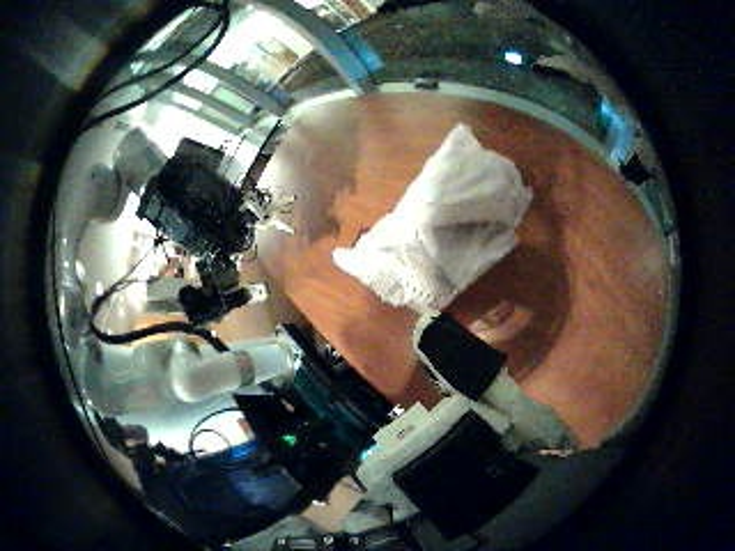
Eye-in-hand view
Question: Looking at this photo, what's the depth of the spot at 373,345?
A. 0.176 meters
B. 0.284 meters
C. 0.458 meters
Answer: B

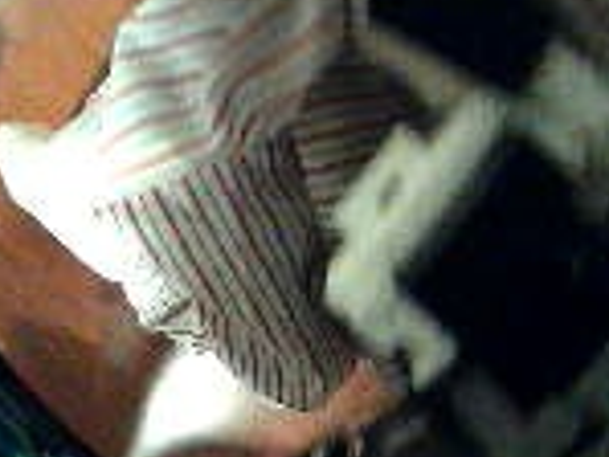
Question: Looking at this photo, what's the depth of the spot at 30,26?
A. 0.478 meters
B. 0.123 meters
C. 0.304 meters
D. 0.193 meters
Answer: B

